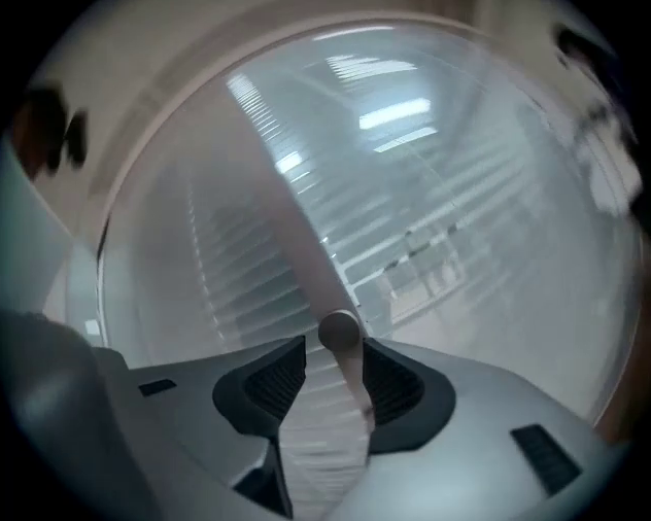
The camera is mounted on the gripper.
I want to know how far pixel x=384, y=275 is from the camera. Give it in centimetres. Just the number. 13.9
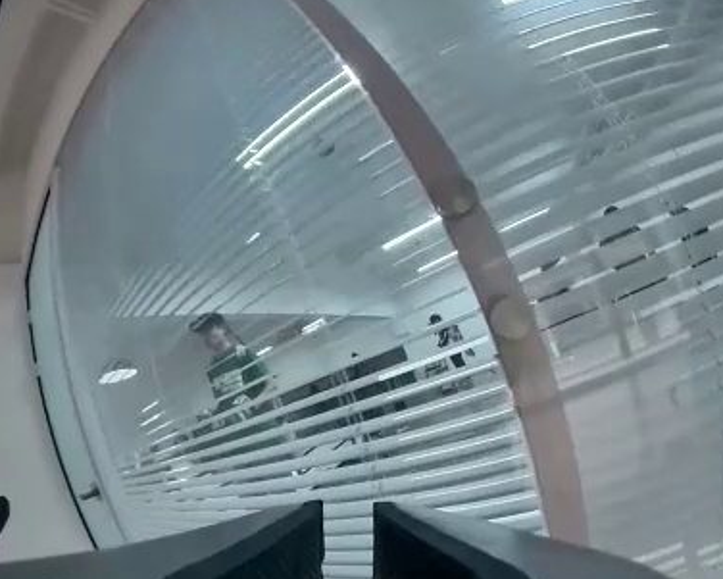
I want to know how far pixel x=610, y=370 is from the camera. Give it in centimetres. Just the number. 17.8
